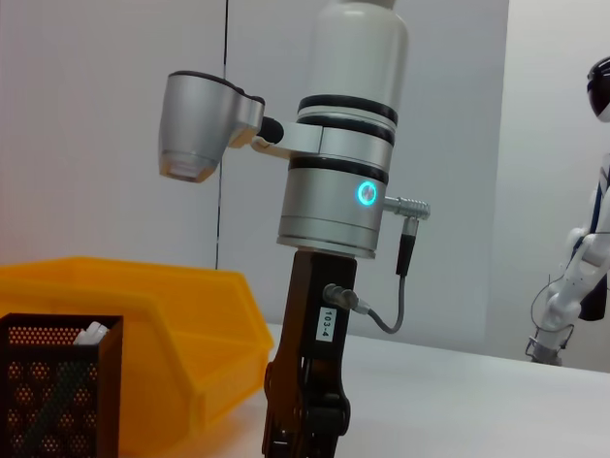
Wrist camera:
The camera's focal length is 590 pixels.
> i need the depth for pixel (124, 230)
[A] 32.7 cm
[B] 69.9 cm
B
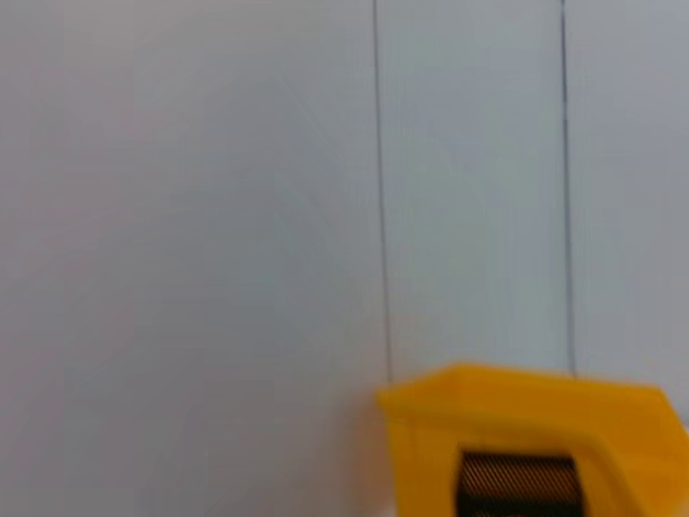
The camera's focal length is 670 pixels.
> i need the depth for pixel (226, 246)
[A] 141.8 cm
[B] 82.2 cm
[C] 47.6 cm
C
